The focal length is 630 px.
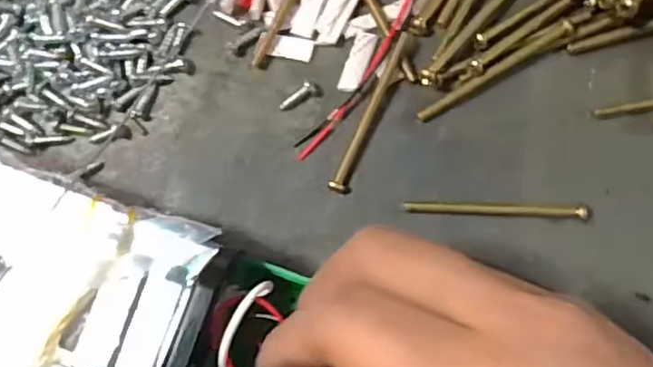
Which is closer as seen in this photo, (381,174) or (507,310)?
(507,310)

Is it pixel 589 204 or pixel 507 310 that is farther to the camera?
pixel 589 204

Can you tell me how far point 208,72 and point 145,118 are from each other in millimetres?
27

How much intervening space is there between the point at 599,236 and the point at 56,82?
7.52 inches

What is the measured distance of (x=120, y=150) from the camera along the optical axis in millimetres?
219

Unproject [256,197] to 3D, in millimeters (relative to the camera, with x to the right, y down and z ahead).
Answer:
(-25, 5, 217)

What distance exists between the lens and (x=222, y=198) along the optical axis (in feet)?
0.712

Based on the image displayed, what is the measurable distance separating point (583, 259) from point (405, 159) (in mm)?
67

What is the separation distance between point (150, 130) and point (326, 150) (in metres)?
0.062

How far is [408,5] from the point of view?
0.215 m

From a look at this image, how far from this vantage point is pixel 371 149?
0.213 metres

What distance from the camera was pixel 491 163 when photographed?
214 millimetres

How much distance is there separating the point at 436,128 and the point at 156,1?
106 mm

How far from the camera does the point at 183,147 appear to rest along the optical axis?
0.221m

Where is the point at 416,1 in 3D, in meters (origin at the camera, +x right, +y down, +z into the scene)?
(0.030, -0.061, 0.215)

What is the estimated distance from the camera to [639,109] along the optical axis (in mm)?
207

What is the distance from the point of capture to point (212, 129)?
0.726 ft

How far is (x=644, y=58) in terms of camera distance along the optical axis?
8.49 inches

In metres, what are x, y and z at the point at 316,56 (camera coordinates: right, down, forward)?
(-0.004, -0.044, 0.220)

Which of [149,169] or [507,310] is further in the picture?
[149,169]

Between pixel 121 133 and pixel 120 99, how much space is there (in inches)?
0.47
